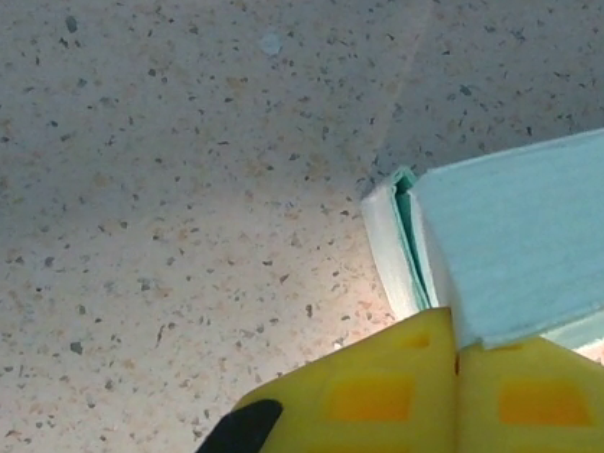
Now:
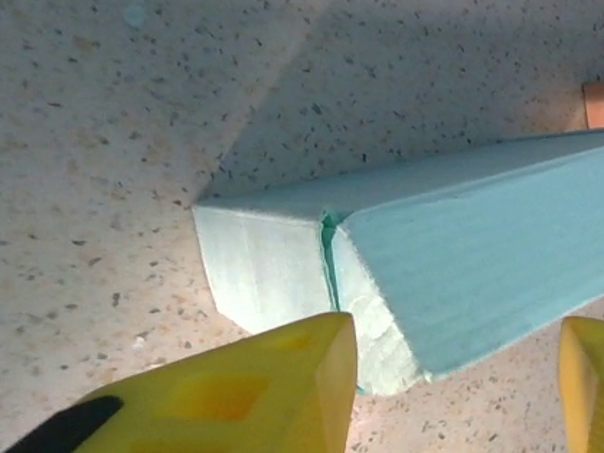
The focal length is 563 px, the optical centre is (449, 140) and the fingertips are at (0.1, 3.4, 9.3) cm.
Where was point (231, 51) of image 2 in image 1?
[365, 53]
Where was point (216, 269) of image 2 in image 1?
[383, 271]
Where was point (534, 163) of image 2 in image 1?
out of view
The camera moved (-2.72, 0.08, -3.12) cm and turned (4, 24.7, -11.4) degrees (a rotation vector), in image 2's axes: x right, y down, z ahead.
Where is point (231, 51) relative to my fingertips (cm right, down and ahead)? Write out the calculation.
In image 1: (365, 53)
Lens distortion: small
Without the rotation = (365, 53) rotated by (-4, -24.7, 11.4) degrees = (105, 38)
Shift in x = 105 - 231 = -126 px
Pixels from centre = 105 - 449 = -344 px
Depth = (focal length * move right - pixels from centre * move ahead) / shift = (563 * (-2.72) - (-344) * (-3.12)) / (-126) = (-1531.36 - 1073.28) / (-126) = -2604.64 / (-126) = 20.7 cm
Right of the camera = (x - centre x) * depth / focal length = (231 - 449) * 20.7 / 563 = -8.0 cm
Down from the camera = (y - centre y) * depth / focal length = (51 - 140) * 20.7 / 563 = -3.3 cm
Offset = (right, down, depth) - fingertips = (-8.0, -3.3, 20.7) - (0.1, 3.4, 9.3) = (-8.1, -6.7, 11.4) cm
Between the fingers? no
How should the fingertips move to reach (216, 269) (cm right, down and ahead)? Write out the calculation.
In image 1: (383, 271)
Lens distortion: small
Without the rotation = (383, 271) rotated by (-4, -24.7, 11.4) degrees = (66, 294)
Shift in x = 66 - 216 = -150 px
Pixels from centre = 66 - 449 = -383 px
Depth = (focal length * move right - pixels from centre * move ahead) / shift = (563 * (-2.72) - (-383) * (-3.12)) / (-150) = (-1531.36 - 1194.96) / (-150) = -2726.32 / (-150) = 18.2 cm
Right of the camera = (x - centre x) * depth / focal length = (216 - 449) * 18.2 / 563 = -7.5 cm
Down from the camera = (y - centre y) * depth / focal length = (269 - 140) * 18.2 / 563 = 4.2 cm
Offset = (right, down, depth) - fingertips = (-7.5, 4.2, 18.2) - (0.1, 3.4, 9.3) = (-7.6, 0.8, 8.9) cm
Between the fingers? no
